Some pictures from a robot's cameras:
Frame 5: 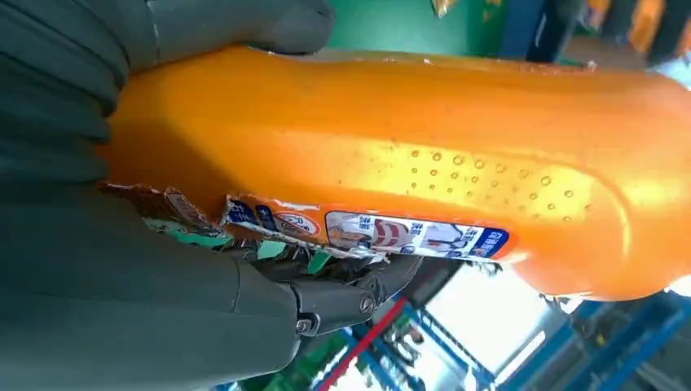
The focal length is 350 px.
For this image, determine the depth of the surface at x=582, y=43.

64.6 centimetres.

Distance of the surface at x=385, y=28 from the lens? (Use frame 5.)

39.9 centimetres.

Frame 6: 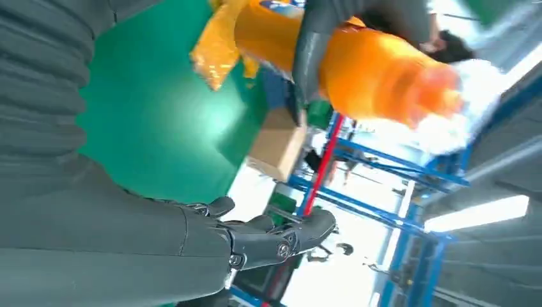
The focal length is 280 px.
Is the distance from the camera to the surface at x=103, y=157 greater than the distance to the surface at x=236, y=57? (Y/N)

N.

